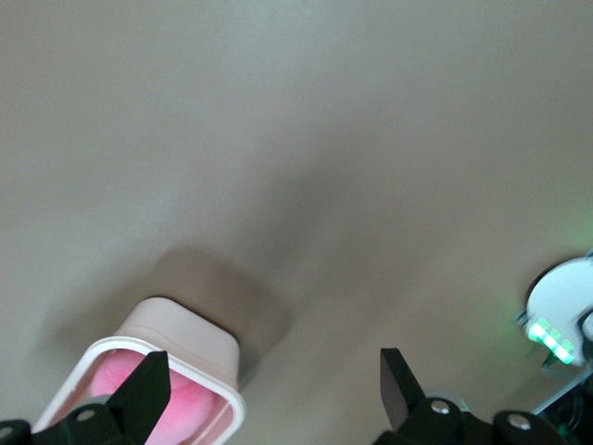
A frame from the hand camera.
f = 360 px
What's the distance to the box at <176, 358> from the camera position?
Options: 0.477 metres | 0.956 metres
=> 0.477 metres
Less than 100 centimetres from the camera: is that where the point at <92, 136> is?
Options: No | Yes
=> Yes
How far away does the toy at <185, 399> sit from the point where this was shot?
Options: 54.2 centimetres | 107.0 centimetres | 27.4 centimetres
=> 54.2 centimetres
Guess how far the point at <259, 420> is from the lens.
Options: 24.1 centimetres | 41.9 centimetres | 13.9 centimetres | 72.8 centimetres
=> 72.8 centimetres
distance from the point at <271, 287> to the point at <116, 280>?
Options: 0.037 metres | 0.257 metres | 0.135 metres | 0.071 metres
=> 0.257 metres
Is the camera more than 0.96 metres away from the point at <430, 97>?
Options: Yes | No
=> No
